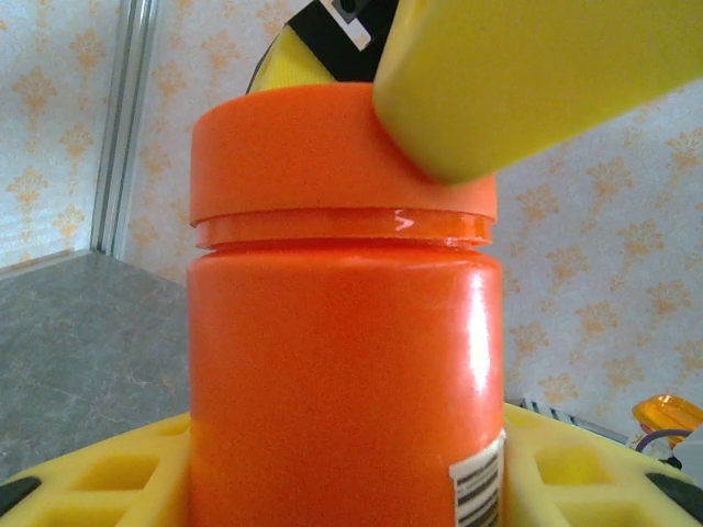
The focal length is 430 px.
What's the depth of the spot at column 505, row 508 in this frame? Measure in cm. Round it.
6 cm
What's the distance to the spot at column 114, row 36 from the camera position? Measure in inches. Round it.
24 in
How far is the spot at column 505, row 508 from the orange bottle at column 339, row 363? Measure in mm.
35 mm
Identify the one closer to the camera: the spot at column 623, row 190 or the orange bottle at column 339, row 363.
the orange bottle at column 339, row 363
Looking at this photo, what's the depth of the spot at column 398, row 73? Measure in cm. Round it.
5 cm
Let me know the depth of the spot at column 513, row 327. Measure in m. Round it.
0.64 m
